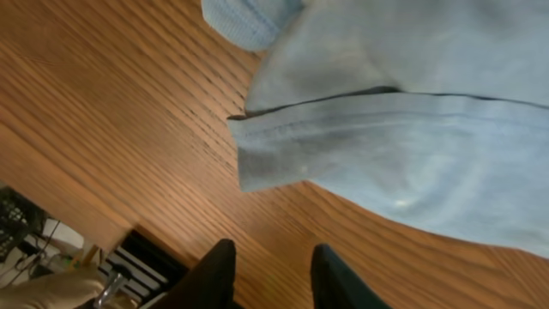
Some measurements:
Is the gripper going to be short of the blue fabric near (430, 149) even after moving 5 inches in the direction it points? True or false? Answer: False
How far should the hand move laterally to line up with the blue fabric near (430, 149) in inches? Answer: 3.3 inches to the right
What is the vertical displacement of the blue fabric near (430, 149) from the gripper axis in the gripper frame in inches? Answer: 0.4 inches up
